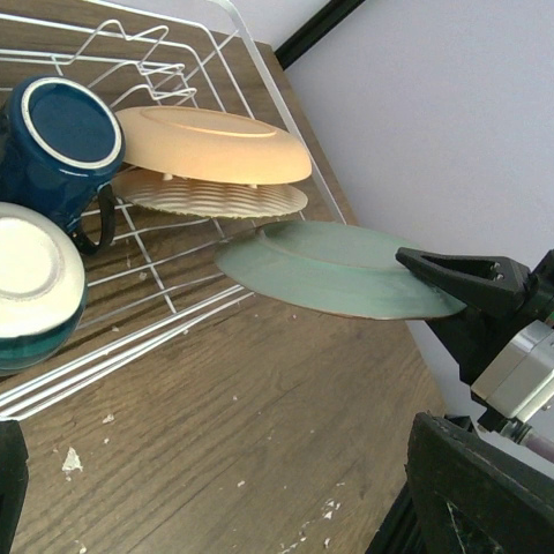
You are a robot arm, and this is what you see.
end-effector offset to the dark blue mug @ (51,152) ... 4.1 inches left; 1.0 inches up; 8.7 inches forward
the dish rack @ (171,297) L/R of the jaws ... left
approach-axis distance from fingertips to the dish rack @ (171,297) ... 12.7 inches
